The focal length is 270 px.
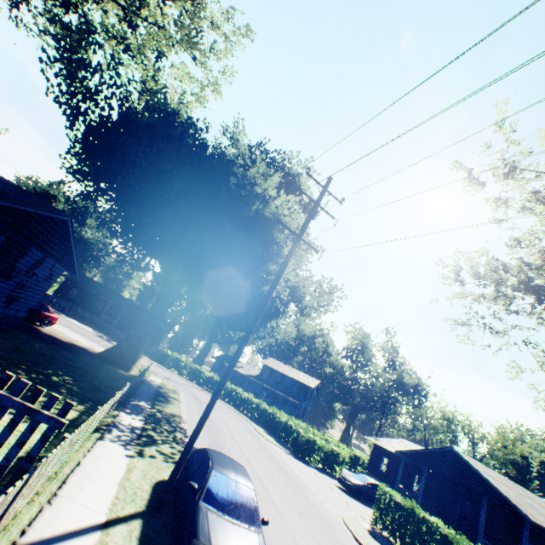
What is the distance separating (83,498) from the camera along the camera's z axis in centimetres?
591

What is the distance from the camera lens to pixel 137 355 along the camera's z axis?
75.2ft

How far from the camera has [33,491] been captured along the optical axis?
5086 millimetres

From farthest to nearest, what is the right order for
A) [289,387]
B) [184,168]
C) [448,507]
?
[289,387], [448,507], [184,168]

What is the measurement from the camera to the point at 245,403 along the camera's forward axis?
37031 mm

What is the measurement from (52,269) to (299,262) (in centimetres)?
2569

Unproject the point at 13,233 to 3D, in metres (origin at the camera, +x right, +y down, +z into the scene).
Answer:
(-11.66, -1.74, 12.25)

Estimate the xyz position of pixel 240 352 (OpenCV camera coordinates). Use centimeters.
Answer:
(-97, 242, 828)

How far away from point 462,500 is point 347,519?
59.4ft

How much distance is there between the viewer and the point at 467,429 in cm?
7681

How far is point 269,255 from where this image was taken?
21.2 metres

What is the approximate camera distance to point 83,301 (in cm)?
5025

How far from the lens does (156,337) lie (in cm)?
5275

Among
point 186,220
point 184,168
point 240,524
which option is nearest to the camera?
point 240,524

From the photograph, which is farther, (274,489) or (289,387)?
(289,387)

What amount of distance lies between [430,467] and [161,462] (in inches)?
964

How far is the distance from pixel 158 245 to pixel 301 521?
639 inches

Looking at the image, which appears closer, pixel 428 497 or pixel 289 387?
pixel 428 497

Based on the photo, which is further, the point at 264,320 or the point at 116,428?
the point at 264,320

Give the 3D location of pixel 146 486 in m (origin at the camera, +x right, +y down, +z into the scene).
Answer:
(-3.50, 5.97, 7.59)

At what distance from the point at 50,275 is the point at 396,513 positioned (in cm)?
2443

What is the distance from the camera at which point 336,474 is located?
1053 inches

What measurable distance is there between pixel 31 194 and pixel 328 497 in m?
23.9
